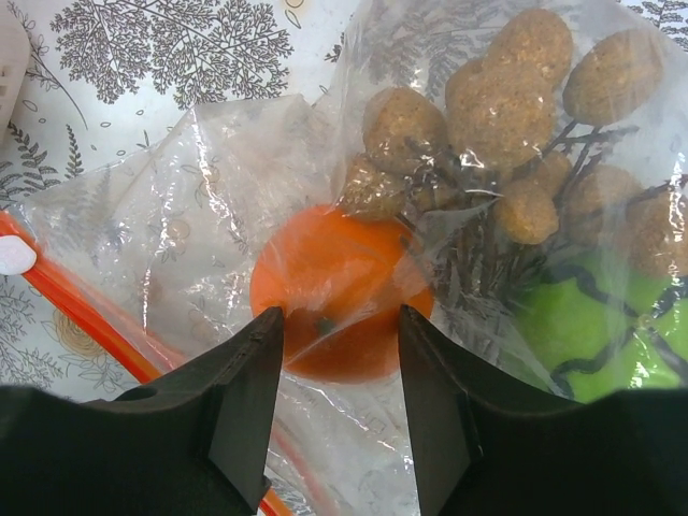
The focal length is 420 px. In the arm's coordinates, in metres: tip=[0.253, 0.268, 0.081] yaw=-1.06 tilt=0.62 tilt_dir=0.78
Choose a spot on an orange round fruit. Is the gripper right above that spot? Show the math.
Orange round fruit: at (333, 285)
Going straight down, the gripper lands at: (343, 311)
Gap right in the image ≈ -0.004 m
Gap up in the image ≈ 0.009 m
Image right, in the arm's axes = (cos(yaw), sin(yaw)) = (cos(-1.06), sin(-1.06)) = (0.489, -0.872)
Image up, in the arm's axes = (-sin(yaw), cos(yaw)) = (0.872, 0.489)
Move = gap right · image right + gap up · image up = -0.004 · (0.489, -0.872) + 0.009 · (0.872, 0.489) = (0.006, 0.008) m
New position = tip + move = (0.253, 0.268) + (0.006, 0.008) = (0.259, 0.276) m
Length of the move = √(0.006² + 0.008²) = 0.010 m
Lined up (within 0.02 m)? 0.010 < 0.02, so yes
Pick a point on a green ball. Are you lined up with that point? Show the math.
Green ball: at (586, 323)
Going straight down, the gripper lands at: (343, 311)
Gap right in the image ≈ 0.098 m
Gap up in the image ≈ -0.015 m
Image right, in the arm's axes = (cos(yaw), sin(yaw)) = (cos(-1.06), sin(-1.06)) = (0.489, -0.872)
Image up, in the arm's axes = (-sin(yaw), cos(yaw)) = (0.872, 0.489)
Move = gap right · image right + gap up · image up = 0.098 · (0.489, -0.872) + (-0.015) · (0.872, 0.489) = (0.035, -0.093) m
New position = tip + move = (0.253, 0.268) + (0.035, -0.093) = (0.288, 0.175) m
Length of the move = √(0.035² + (-0.093)²) = 0.099 m
Lined up (within 0.02 m)? 0.099 ≥ 0.02, so no
